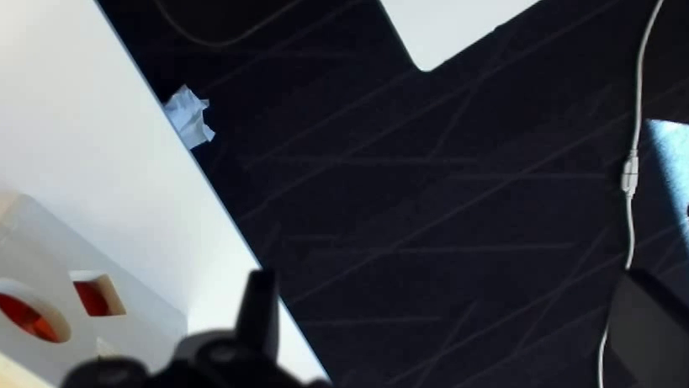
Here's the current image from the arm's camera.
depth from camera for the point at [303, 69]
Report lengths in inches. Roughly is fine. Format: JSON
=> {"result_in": 45}
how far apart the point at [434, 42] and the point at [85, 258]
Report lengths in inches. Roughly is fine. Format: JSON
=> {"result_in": 10}
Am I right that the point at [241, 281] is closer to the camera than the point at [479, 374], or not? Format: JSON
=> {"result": true}
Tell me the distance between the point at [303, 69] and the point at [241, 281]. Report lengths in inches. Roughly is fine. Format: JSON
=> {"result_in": 30}
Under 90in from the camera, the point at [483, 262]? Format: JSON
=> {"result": true}
